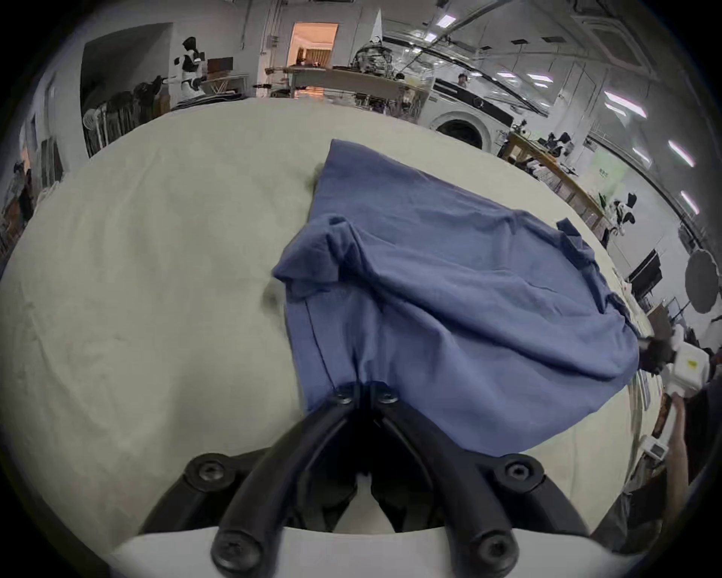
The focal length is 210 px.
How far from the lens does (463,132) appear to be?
1.040 metres

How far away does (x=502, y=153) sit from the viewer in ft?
3.727

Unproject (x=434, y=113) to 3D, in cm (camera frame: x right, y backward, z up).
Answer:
(44.4, -95.9, 106.4)

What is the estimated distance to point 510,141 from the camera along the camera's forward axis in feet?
3.389

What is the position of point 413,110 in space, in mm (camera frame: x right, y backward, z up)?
(335, -1031, 1144)

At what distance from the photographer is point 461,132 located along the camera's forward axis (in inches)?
41.20

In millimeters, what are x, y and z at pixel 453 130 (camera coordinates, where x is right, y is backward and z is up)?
(593, -1046, 1025)

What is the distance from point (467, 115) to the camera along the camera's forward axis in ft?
3.008

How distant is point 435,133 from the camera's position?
62.1 cm

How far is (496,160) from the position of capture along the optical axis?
0.651 m

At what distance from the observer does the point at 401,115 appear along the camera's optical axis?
46.55 inches

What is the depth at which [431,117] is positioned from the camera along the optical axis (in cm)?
98.7
